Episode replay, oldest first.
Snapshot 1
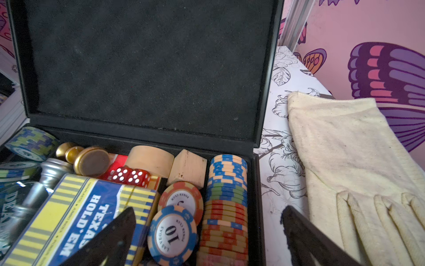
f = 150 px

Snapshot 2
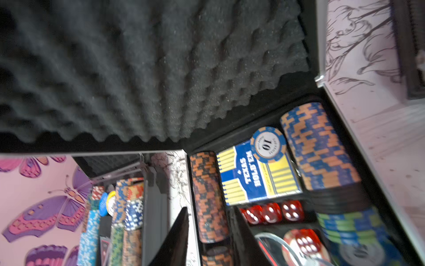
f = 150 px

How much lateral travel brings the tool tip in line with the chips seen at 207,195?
Left by 3 mm
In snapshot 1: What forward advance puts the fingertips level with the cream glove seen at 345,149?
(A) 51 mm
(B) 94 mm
B
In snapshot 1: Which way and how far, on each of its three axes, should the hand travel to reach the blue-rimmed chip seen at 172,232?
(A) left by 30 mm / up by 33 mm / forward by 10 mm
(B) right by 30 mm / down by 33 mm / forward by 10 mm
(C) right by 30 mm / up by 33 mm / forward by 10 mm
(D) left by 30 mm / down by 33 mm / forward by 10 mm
D
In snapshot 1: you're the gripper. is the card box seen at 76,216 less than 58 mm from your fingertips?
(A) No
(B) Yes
A
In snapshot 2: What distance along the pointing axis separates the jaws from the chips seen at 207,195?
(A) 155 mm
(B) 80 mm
B
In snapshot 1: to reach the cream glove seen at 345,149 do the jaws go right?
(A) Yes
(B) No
A
